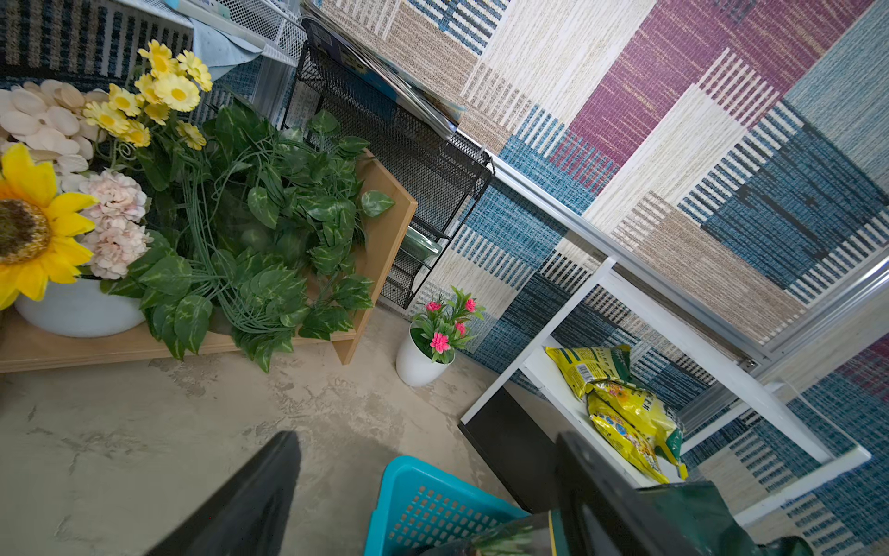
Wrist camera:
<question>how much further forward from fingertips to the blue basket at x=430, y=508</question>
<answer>Around 134 millimetres to go.</answer>
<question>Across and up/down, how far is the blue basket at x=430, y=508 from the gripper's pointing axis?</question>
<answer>Go 1 millimetre right and 288 millimetres down.</answer>
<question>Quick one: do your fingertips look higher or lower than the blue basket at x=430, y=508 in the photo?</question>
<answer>The fingertips are higher in the photo.</answer>
